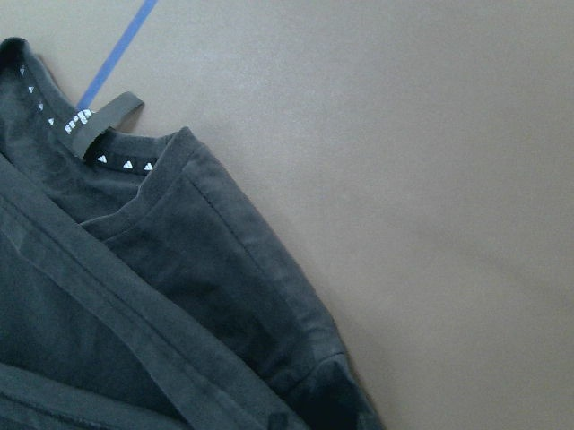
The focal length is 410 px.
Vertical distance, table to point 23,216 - 1.6 cm
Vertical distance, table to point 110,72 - 0.0 cm
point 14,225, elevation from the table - 1.5 cm
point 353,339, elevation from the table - 0.0 cm
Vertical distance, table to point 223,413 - 1.8 cm
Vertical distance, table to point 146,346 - 1.5 cm
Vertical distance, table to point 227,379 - 1.6 cm
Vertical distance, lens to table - 20.0 cm
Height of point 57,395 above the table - 1.9 cm
